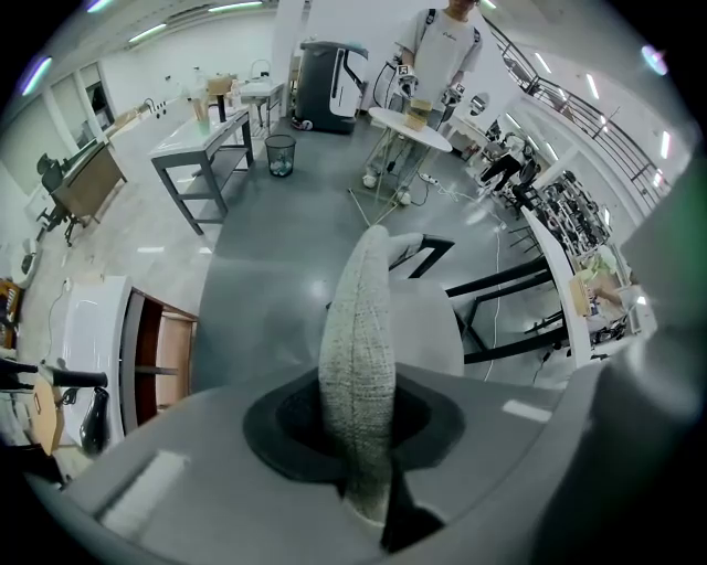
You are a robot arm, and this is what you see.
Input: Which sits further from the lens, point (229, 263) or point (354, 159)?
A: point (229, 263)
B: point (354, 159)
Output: B
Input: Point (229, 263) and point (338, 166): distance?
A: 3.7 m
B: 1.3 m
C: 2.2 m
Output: B
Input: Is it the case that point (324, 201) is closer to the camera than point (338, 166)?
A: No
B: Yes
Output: B
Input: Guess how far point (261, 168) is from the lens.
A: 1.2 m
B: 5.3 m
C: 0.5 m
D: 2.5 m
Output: A
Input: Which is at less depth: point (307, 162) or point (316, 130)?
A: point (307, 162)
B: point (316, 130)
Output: A
